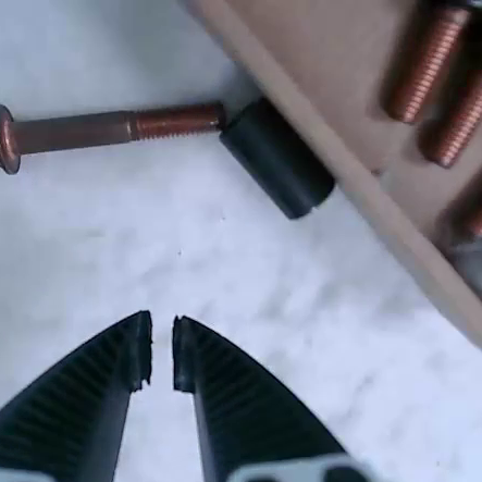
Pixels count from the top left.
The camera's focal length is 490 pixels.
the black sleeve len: 37 mm.
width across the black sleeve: 18 mm.
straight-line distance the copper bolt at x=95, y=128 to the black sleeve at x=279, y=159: 56 mm.
